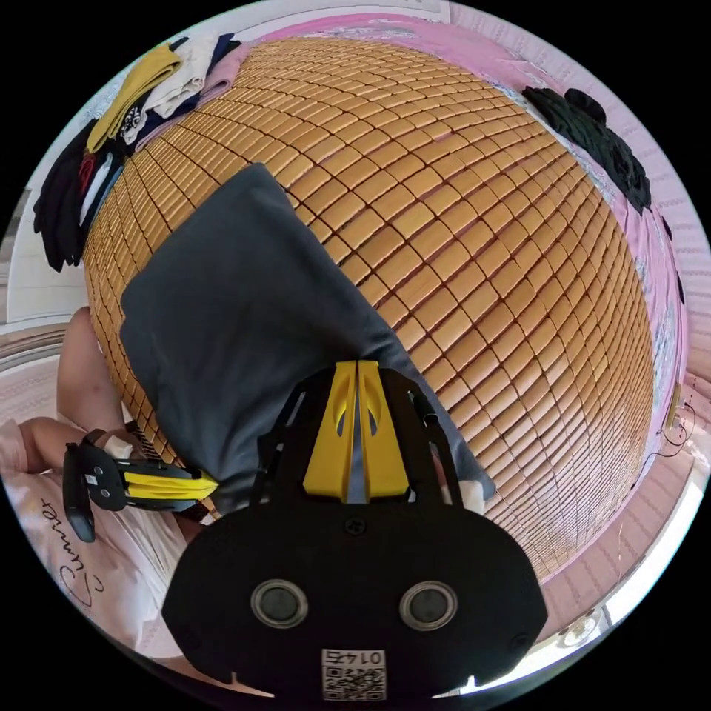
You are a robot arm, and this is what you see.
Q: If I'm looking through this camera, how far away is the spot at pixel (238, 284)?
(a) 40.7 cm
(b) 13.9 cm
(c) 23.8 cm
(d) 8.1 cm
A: (b) 13.9 cm
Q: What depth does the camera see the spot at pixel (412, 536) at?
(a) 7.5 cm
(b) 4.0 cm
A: (b) 4.0 cm
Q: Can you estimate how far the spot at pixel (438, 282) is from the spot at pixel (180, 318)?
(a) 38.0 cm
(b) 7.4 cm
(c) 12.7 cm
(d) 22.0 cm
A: (d) 22.0 cm
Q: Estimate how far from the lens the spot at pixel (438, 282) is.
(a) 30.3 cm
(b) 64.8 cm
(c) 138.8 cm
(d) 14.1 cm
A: (d) 14.1 cm
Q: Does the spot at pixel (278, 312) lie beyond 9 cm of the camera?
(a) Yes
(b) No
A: (a) Yes
